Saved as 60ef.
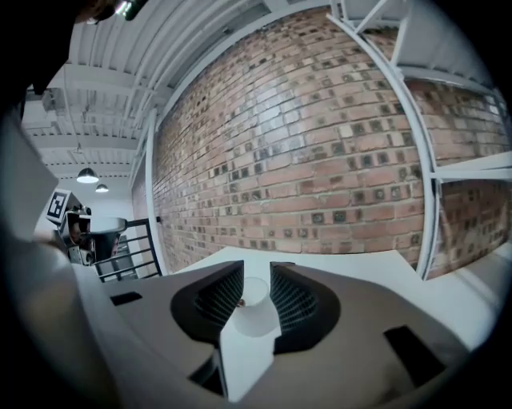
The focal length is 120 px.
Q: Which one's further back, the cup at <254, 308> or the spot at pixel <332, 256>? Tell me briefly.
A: Farther: the spot at pixel <332, 256>
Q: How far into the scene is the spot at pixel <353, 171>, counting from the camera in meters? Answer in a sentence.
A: Its depth is about 0.353 metres.
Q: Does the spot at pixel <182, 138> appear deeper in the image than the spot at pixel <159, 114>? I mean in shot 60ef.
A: No
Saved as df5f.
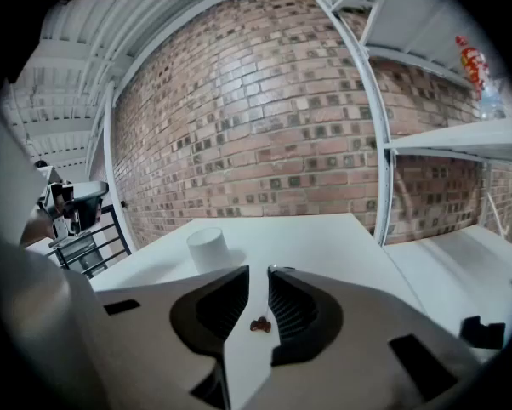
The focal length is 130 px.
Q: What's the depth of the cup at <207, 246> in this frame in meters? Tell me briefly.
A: Roughly 0.237 metres.
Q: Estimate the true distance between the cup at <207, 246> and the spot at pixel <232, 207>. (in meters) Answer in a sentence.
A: My estimate is 0.410 metres.
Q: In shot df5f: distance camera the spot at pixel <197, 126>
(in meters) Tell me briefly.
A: Approximately 0.586 metres.
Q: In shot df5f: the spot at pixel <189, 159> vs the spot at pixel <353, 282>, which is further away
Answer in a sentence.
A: The spot at pixel <189, 159> sits farther back.
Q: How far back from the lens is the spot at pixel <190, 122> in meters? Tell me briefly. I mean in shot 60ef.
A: Somewhere near 0.863 metres.
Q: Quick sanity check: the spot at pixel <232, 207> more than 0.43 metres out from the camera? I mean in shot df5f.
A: Yes
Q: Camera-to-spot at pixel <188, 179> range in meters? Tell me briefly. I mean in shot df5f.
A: Looks like 0.696 metres.
